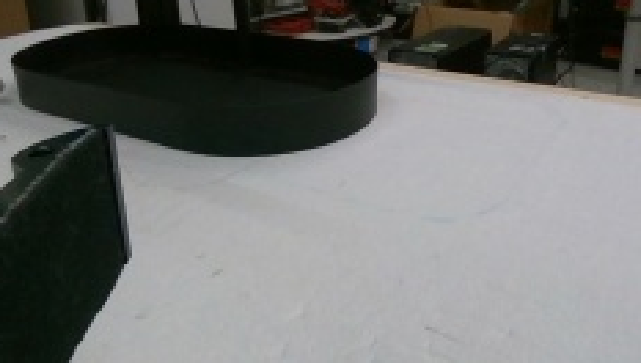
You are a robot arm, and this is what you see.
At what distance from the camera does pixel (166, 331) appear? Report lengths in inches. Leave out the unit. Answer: 8.2
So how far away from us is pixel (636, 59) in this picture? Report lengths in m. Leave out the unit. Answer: 1.623
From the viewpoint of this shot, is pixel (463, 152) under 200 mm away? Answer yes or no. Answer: No
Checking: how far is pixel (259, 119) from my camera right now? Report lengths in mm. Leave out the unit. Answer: 325
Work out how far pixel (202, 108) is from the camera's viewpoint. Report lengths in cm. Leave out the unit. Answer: 32.9
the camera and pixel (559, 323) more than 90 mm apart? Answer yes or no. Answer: Yes
